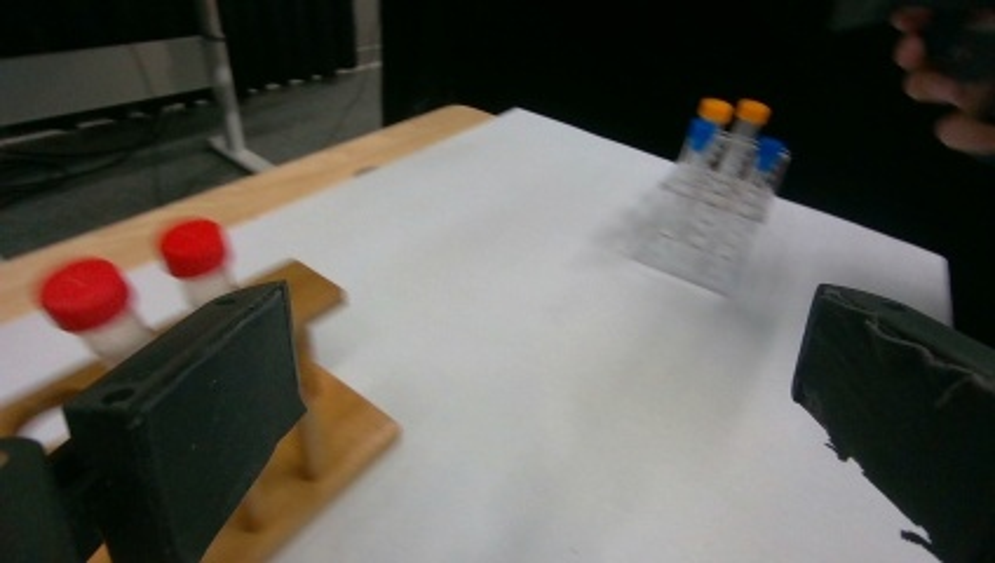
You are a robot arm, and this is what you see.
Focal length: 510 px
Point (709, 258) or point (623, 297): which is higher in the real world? point (709, 258)
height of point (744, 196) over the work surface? 72 mm
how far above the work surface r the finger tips 160 mm
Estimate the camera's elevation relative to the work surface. 234 mm
